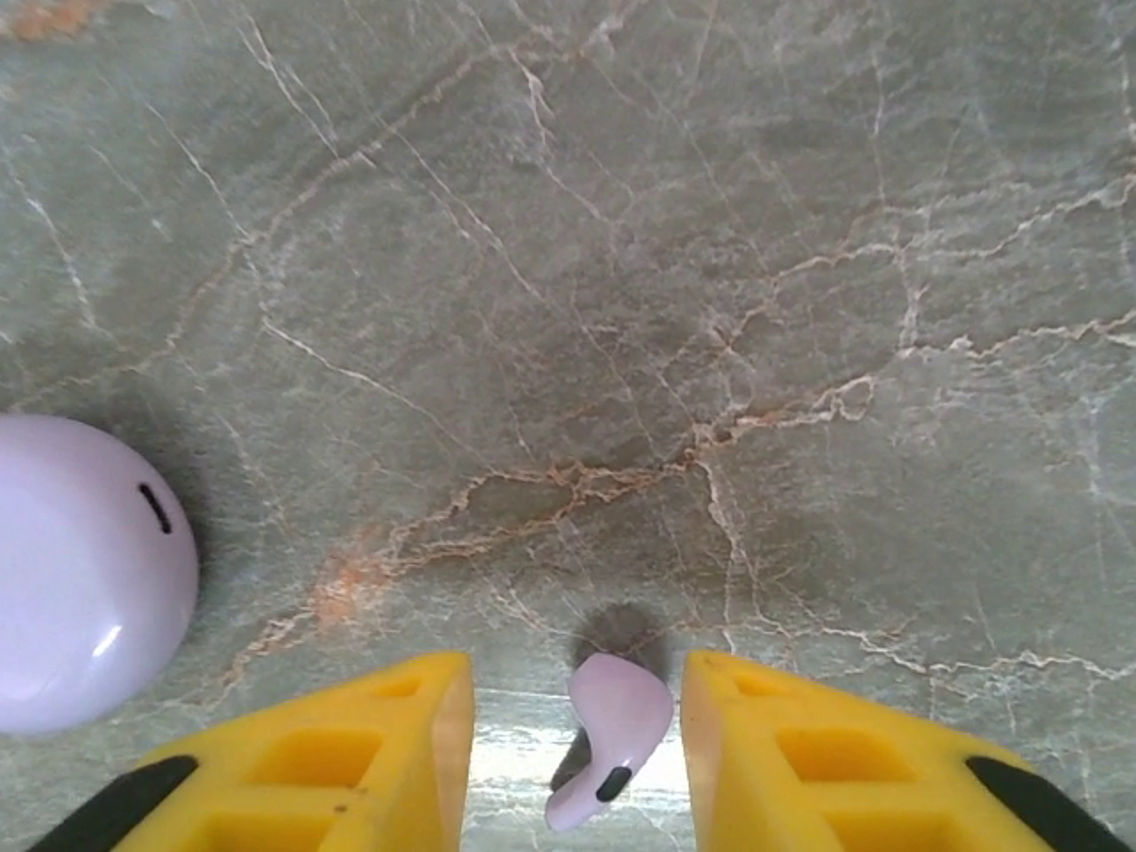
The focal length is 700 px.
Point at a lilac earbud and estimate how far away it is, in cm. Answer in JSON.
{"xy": [625, 709], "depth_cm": 10.2}
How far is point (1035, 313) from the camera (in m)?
0.097
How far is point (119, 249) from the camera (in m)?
0.110
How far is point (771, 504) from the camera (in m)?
0.105
